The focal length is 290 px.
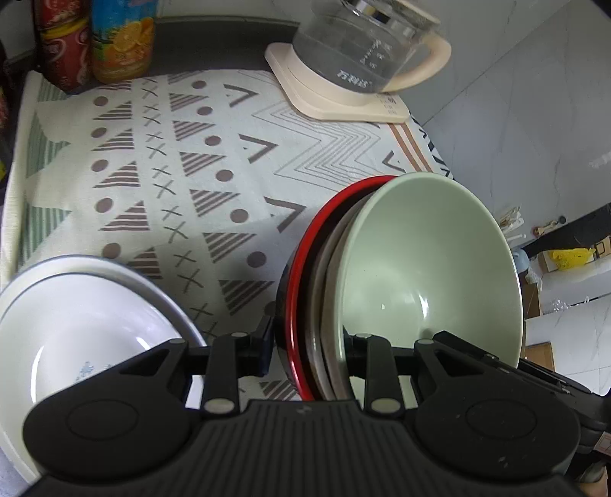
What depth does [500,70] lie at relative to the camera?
629mm

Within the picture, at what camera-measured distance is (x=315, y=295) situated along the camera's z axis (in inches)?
4.22

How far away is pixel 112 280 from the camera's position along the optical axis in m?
0.16

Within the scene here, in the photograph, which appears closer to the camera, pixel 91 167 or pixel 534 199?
pixel 91 167

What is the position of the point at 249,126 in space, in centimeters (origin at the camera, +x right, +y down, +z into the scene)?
(-6.0, -14.7, 29.9)

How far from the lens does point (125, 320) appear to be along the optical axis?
180mm

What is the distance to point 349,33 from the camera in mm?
245

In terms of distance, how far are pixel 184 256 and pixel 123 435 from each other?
196 mm

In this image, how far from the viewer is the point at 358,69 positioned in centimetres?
28.3

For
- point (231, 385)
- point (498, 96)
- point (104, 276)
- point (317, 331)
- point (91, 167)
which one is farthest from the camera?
point (498, 96)

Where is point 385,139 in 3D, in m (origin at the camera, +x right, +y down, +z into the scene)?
(0.127, -0.176, 0.398)

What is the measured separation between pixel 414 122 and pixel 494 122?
586mm

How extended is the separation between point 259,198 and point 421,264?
0.17 meters

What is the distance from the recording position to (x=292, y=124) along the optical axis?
1.070 feet

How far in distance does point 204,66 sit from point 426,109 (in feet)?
2.82

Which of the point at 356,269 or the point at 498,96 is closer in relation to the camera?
the point at 356,269

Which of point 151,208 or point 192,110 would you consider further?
point 192,110

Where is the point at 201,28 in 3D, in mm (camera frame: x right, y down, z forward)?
(-143, -320, 287)

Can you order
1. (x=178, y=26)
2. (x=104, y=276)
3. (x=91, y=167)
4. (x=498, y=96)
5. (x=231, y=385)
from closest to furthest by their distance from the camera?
(x=231, y=385)
(x=104, y=276)
(x=91, y=167)
(x=178, y=26)
(x=498, y=96)

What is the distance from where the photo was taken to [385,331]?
186 mm

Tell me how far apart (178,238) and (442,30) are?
2.361 ft

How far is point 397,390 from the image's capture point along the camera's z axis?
6.6cm
